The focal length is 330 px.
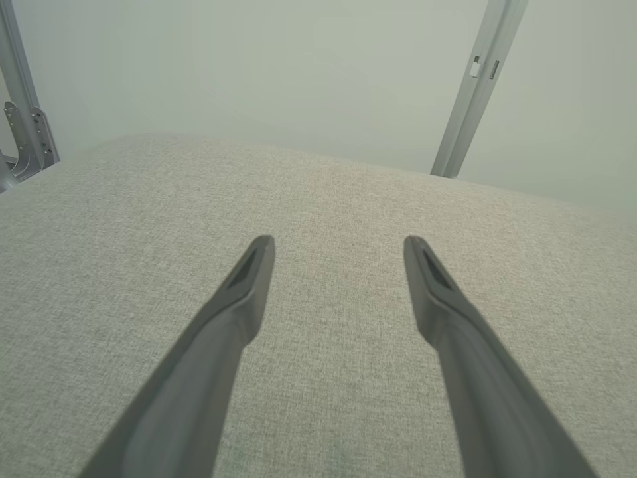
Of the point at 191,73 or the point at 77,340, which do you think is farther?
the point at 191,73

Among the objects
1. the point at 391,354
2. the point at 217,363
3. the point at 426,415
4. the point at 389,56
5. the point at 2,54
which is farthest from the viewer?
the point at 2,54

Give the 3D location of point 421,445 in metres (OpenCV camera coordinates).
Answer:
(0.054, 0.108, 0.167)

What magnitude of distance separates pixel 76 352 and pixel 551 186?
0.904 m

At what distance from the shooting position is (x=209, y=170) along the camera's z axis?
36.2 centimetres

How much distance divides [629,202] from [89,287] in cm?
104.1

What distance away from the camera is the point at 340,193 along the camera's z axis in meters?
0.349

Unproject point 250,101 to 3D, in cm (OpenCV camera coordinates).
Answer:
(-15.0, -30.7, 71.0)

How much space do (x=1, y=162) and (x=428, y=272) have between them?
0.997m

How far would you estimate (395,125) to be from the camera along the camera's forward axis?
27.49 inches

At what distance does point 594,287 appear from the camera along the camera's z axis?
10.71 inches

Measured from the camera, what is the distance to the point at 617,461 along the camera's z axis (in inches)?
6.57

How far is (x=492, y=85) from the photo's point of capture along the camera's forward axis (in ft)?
2.079

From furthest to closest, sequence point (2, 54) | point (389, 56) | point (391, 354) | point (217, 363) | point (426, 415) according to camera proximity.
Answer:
point (2, 54), point (389, 56), point (391, 354), point (426, 415), point (217, 363)

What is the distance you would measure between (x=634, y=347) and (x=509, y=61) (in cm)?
59.4

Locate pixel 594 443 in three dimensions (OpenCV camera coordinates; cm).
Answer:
(15.6, 11.6, 17.3)

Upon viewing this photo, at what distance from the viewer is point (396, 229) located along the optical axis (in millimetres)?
305

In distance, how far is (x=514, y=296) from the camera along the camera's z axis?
0.252 metres

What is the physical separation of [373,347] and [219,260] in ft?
0.423

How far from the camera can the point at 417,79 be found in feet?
2.093

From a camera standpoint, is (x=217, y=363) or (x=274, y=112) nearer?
(x=217, y=363)

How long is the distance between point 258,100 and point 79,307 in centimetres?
61.3
